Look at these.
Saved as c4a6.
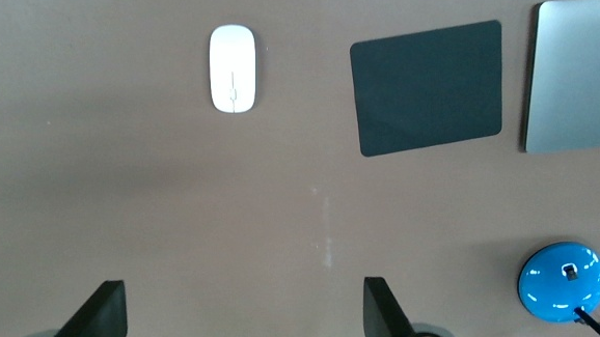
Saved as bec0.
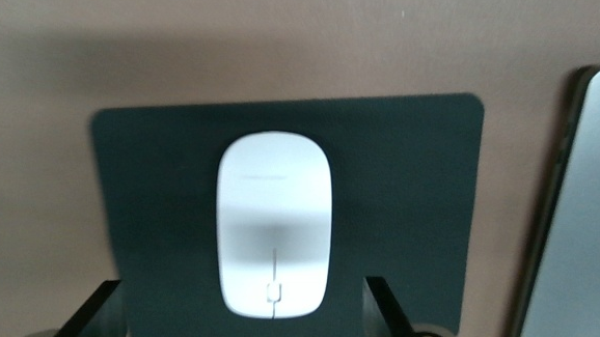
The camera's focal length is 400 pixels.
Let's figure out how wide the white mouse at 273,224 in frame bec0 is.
My estimate is 6.1 cm.

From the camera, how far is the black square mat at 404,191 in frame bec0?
I'd estimate 22.1 cm.

